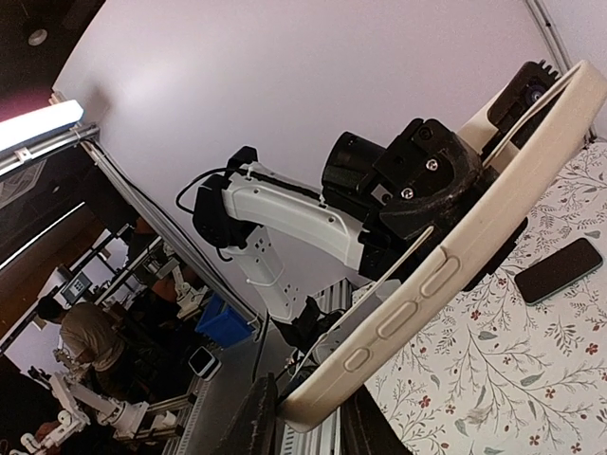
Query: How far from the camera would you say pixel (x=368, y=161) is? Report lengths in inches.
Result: 10.5 in
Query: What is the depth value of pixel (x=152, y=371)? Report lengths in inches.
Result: 123.1 in
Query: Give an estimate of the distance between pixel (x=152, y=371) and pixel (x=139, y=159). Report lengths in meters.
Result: 3.279 m
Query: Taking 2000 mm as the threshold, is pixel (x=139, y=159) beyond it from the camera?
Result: No
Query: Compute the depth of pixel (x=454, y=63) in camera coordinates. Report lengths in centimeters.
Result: 55.2 cm
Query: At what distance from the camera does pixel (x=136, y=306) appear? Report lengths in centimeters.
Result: 348.8 cm
